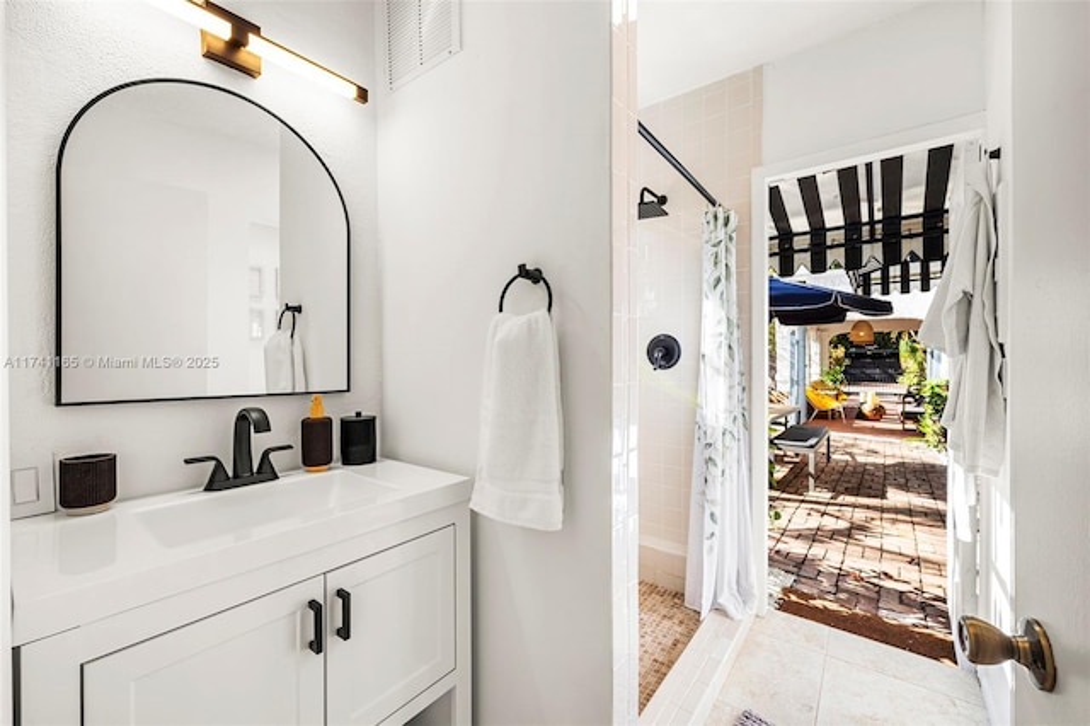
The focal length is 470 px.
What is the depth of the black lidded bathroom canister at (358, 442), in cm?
158.2
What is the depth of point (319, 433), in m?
1.516
